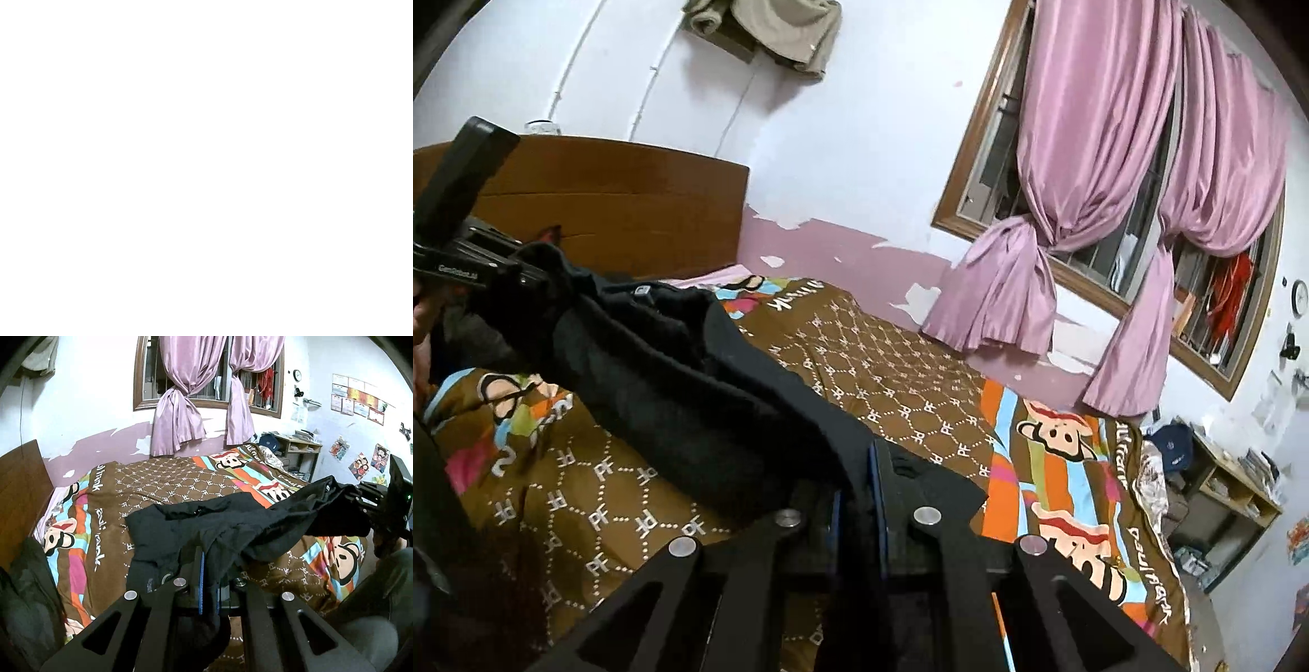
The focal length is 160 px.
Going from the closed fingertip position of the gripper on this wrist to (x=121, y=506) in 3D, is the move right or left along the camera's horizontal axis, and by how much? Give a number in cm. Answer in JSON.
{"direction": "left", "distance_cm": 38.8}

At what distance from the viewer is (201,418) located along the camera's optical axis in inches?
48.60

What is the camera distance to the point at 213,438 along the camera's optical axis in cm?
145.6

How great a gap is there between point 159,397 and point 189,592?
1465 mm

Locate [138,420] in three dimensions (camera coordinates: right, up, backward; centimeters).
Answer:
(-55.7, 72.2, -103.3)

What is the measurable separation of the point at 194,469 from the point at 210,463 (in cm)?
33.7

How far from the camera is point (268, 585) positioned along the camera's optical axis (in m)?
0.434

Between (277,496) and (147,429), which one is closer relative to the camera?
(277,496)

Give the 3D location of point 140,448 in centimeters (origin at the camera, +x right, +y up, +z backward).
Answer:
(-55.9, 52.6, -117.8)

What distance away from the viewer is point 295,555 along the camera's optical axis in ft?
1.737

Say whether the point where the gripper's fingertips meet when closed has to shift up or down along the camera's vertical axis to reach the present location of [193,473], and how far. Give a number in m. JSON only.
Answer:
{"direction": "up", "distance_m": 0.250}

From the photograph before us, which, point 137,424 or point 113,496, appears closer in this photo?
point 113,496

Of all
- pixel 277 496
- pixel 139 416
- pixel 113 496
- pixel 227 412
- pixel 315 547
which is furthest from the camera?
pixel 227 412

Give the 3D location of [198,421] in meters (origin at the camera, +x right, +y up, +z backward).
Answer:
(-0.081, 0.771, -1.231)

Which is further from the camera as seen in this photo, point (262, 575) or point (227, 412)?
point (227, 412)

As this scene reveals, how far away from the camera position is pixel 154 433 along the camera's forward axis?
113.2 cm

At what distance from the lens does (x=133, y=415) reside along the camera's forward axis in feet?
3.247

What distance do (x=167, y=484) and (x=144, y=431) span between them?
0.662 m

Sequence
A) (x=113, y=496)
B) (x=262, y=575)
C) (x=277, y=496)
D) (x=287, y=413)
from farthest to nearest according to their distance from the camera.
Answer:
(x=287, y=413) → (x=277, y=496) → (x=113, y=496) → (x=262, y=575)

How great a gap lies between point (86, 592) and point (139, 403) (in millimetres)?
1271

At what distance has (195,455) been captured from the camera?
147.0 cm

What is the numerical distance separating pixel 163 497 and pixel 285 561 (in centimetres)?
59.1

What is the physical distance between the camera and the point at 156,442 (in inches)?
46.14

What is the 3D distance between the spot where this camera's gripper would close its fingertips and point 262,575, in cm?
41.3

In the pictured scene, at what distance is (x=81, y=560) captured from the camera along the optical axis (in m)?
0.427

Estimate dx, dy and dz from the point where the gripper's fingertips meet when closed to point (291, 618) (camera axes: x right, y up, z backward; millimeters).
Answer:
(34, -9, 84)

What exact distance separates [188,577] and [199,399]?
1.498m
